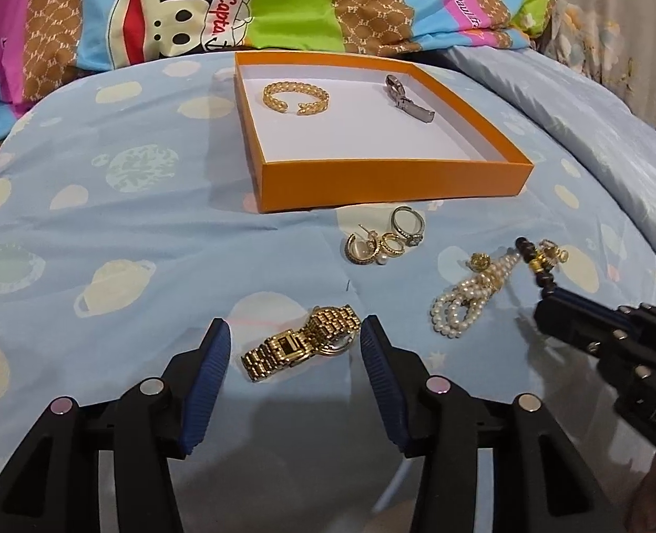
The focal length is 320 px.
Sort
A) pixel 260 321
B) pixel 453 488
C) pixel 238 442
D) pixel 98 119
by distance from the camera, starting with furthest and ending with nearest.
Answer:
pixel 98 119 → pixel 260 321 → pixel 238 442 → pixel 453 488

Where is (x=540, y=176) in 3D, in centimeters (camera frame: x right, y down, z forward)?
(21.6, -8.3, 26.4)

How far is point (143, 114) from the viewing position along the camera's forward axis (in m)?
0.218

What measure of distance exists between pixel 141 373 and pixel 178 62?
0.360m

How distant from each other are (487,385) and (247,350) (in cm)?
11.0

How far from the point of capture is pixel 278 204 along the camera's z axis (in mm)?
167

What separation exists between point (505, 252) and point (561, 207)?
12.1cm

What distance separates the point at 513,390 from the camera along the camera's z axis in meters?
0.132

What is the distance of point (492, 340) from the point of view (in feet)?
0.481

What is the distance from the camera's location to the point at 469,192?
0.206 m

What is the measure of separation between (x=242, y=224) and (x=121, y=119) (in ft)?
0.551

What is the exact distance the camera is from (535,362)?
142 mm

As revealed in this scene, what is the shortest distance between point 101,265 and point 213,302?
0.065m

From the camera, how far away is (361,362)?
5.18 inches

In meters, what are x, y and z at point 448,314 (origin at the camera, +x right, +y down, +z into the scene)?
(0.059, 0.024, 0.151)

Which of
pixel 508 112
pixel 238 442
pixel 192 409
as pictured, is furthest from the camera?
pixel 508 112

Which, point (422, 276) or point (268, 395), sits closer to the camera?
point (268, 395)

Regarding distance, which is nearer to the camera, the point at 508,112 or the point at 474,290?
the point at 474,290

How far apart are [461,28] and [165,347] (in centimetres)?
69.2

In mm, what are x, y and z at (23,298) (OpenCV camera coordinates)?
(-153, 21, 109)

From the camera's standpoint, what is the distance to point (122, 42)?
28.5 cm

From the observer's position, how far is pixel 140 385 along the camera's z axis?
2.89 inches

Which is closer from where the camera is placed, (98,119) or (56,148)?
(56,148)
